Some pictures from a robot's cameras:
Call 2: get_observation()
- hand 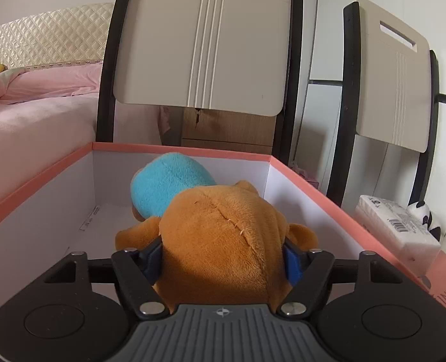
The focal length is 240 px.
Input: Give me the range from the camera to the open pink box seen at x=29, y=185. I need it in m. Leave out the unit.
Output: 0.176
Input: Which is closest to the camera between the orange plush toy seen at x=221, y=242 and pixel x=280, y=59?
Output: orange plush toy seen at x=221, y=242
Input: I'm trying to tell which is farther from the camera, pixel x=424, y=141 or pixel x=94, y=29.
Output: pixel x=94, y=29
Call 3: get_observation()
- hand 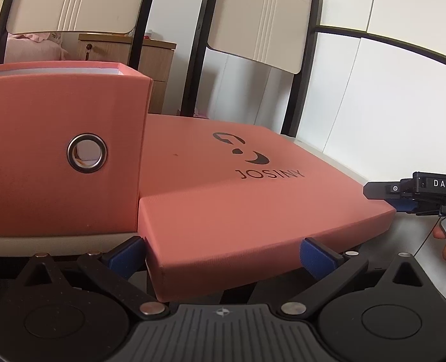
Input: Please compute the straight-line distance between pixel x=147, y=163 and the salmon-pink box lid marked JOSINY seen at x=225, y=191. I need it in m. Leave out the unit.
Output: 0.083
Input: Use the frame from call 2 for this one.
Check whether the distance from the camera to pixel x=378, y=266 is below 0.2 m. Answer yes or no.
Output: yes
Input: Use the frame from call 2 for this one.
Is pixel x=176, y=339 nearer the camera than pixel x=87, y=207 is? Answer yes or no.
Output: yes
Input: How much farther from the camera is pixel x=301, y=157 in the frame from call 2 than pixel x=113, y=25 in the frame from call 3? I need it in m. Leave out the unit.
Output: 0.956
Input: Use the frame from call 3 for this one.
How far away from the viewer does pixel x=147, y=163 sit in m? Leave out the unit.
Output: 0.227
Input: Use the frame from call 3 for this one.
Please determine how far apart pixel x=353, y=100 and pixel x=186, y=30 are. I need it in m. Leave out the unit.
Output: 1.093
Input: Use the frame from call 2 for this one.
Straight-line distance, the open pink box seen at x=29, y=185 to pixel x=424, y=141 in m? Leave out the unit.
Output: 0.786
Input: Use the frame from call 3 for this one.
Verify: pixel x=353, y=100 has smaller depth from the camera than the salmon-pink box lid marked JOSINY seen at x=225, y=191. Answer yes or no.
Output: no
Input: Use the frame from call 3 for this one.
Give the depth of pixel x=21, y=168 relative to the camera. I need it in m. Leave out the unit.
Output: 0.127
